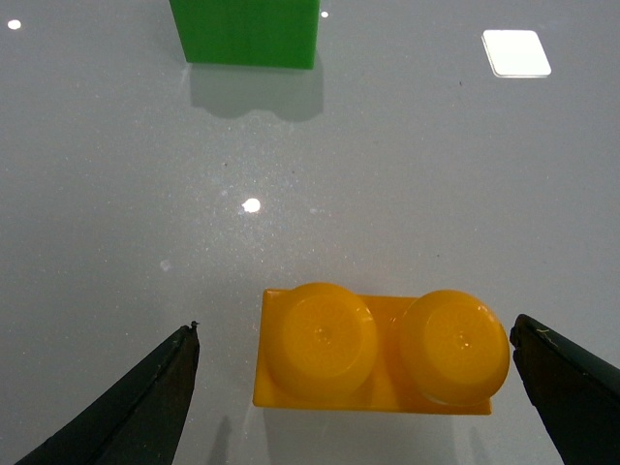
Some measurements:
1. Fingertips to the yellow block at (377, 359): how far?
1.3 cm.
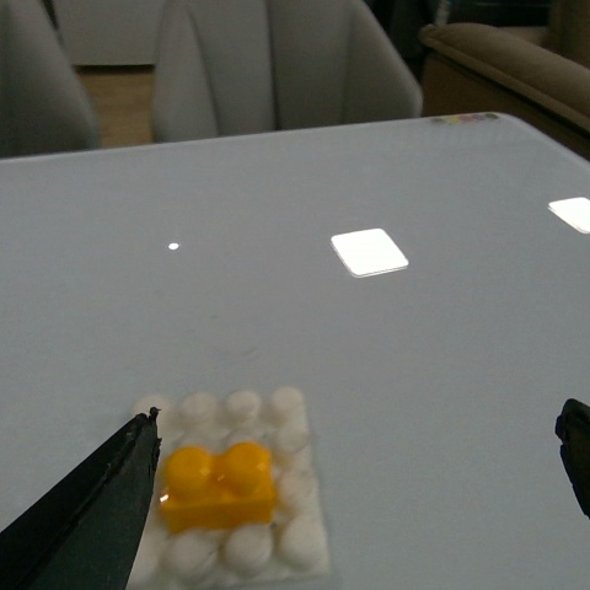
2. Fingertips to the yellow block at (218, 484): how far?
17.8 cm.
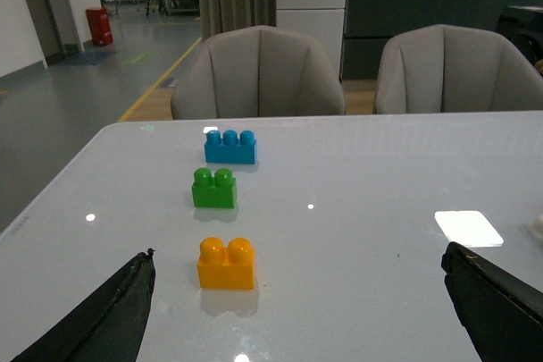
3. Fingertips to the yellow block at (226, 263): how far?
31.5 cm.
